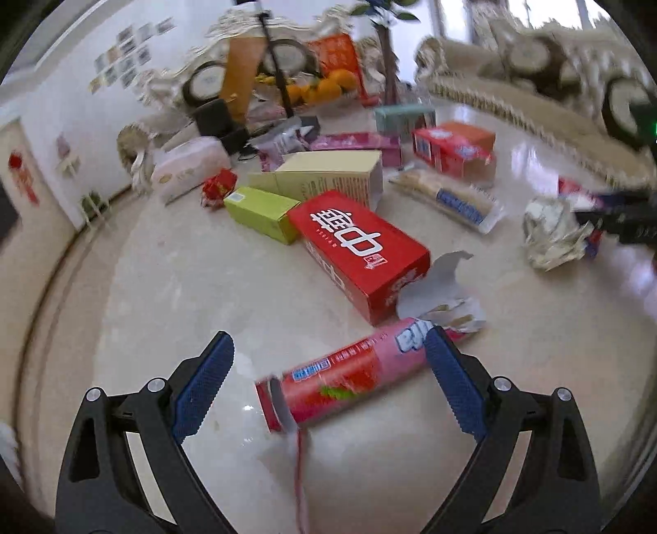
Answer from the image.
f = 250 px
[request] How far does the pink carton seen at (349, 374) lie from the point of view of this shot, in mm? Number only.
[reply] 109
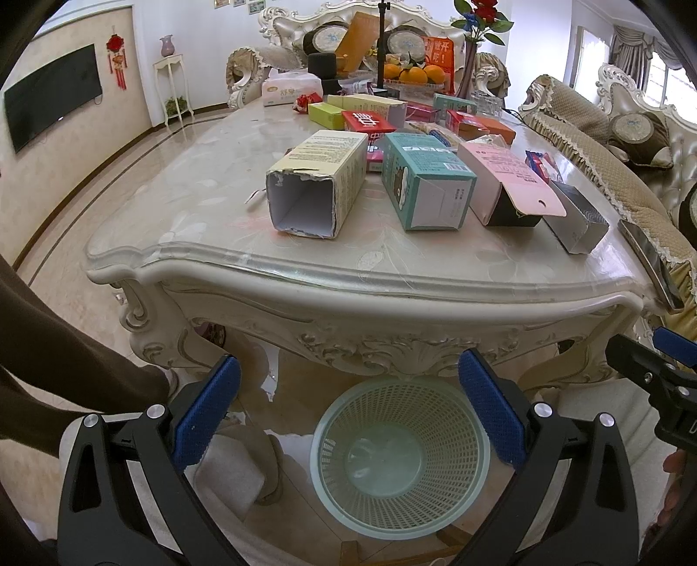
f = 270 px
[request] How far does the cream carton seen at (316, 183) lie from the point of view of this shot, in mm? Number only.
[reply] 155
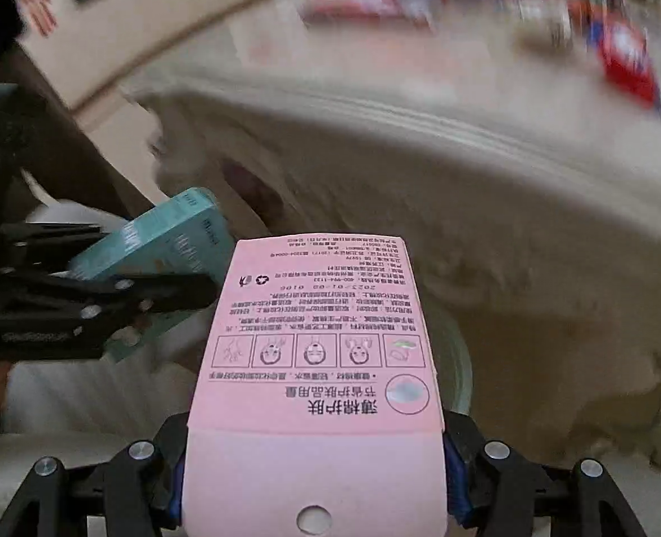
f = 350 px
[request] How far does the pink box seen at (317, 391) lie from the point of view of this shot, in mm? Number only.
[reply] 77
